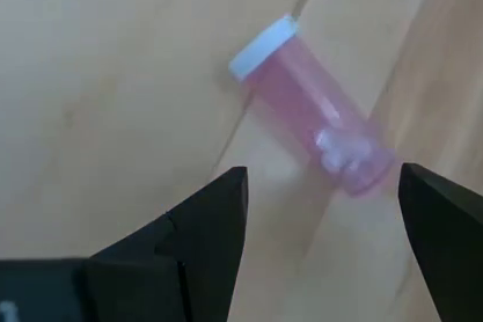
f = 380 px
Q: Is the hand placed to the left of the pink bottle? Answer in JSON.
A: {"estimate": false}
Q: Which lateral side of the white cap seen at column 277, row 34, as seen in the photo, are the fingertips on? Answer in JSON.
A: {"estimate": "right"}
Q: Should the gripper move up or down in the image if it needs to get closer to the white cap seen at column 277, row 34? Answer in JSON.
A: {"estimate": "up"}
